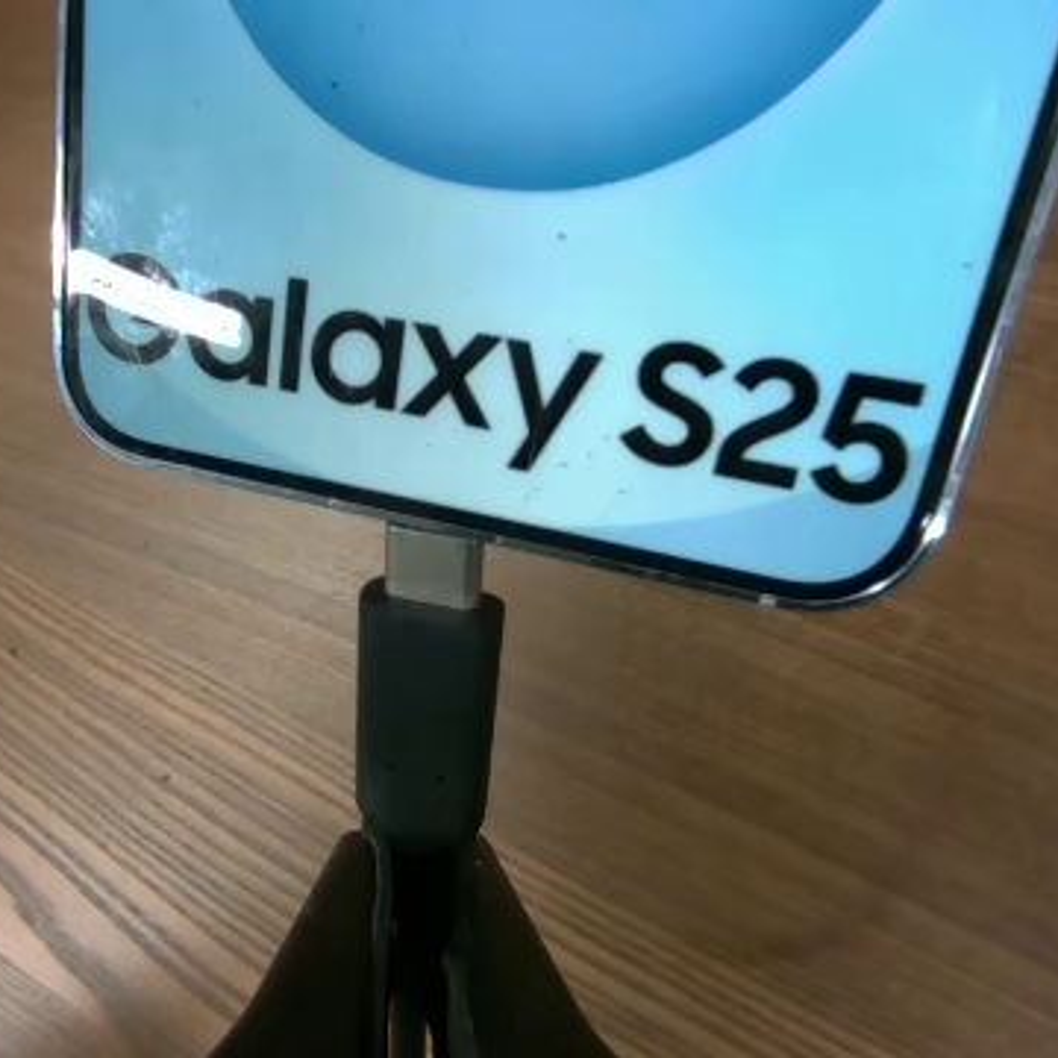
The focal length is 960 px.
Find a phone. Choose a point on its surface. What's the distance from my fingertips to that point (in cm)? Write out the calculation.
Where the fingertips would meet: pixel (414, 876), depth ~ 9.5 cm
Phone: pixel (539, 274), depth ~ 6.5 cm
Ahead = object depth - fingertip depth = 6.5 - 9.5 = -3.0 cm
Right of the fingertips ~ 0.9 cm
Down from the fingertips ~ -5.2 cm
Distance = sqrt(ahead**2 + right**2 + down**2) = sqrt((-3.0)**2 + 0.9**2 + (-5.2)**2) = 6.1 cm
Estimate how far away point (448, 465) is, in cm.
7.0
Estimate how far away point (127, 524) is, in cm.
45.3
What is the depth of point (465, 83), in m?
0.064
